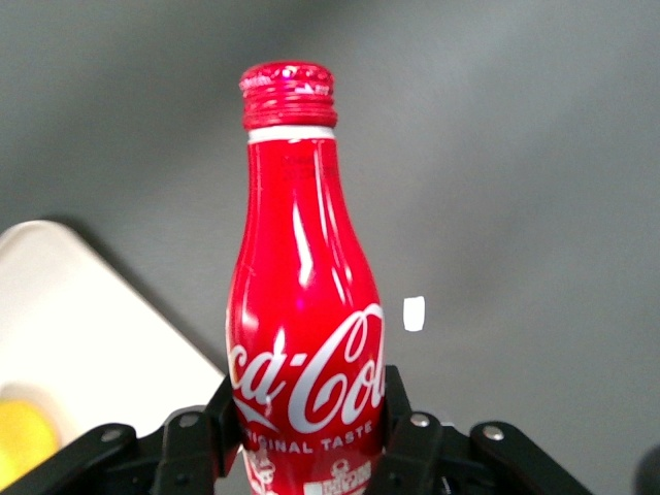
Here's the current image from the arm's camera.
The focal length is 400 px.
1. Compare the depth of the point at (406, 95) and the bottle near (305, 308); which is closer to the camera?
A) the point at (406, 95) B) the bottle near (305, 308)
B)
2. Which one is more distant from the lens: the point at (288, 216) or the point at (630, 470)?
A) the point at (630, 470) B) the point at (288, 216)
A)
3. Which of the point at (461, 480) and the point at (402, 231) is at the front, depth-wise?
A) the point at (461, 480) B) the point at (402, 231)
A)
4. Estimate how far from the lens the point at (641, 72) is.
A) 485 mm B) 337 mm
B)
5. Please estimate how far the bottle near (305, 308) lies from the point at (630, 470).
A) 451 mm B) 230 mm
A)
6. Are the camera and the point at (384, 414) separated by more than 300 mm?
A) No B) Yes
A)
